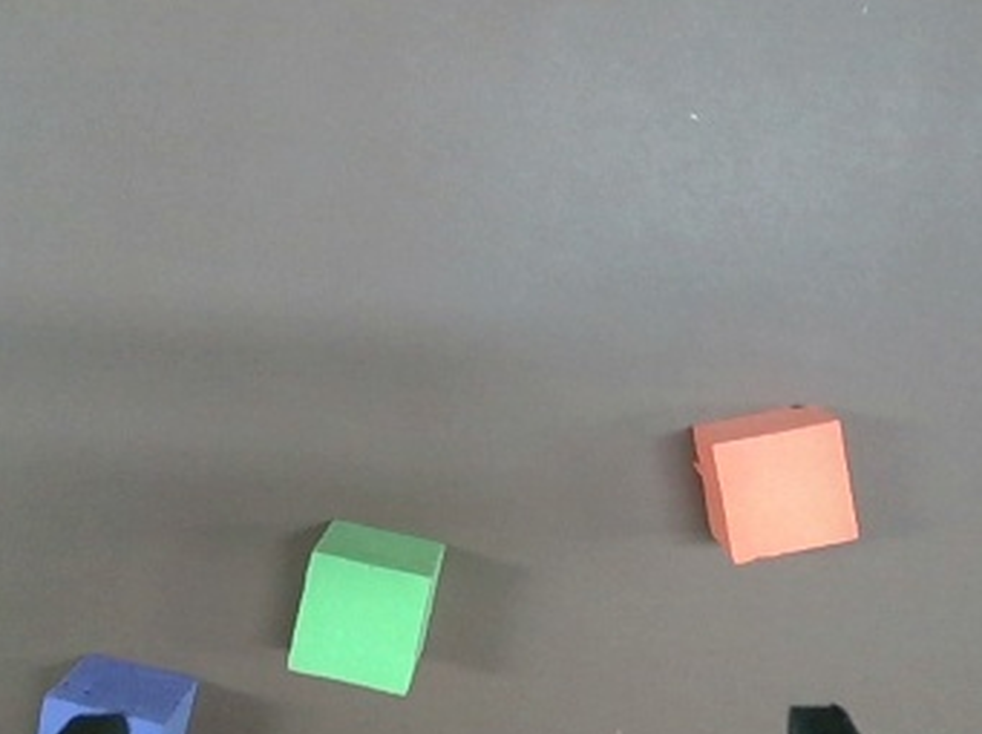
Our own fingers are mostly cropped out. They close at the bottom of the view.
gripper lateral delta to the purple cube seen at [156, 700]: 175mm to the left
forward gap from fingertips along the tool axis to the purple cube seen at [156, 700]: 373mm
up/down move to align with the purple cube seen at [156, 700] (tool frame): 175mm down
